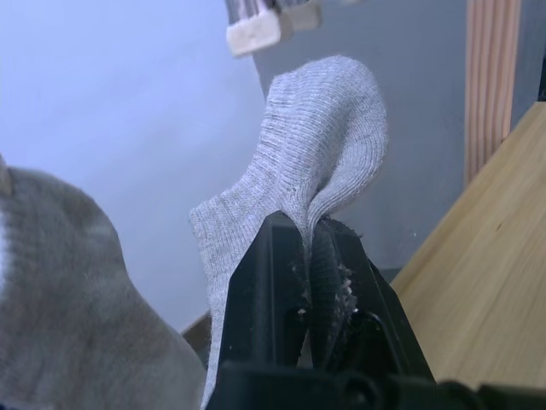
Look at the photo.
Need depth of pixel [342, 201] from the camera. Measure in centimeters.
9.4 cm

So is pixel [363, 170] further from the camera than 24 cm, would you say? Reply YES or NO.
NO

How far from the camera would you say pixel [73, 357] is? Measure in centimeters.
11.7 cm

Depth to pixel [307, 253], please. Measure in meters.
0.087 m

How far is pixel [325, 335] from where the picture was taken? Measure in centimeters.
6.8 cm

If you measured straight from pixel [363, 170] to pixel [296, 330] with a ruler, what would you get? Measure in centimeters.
5.3 cm

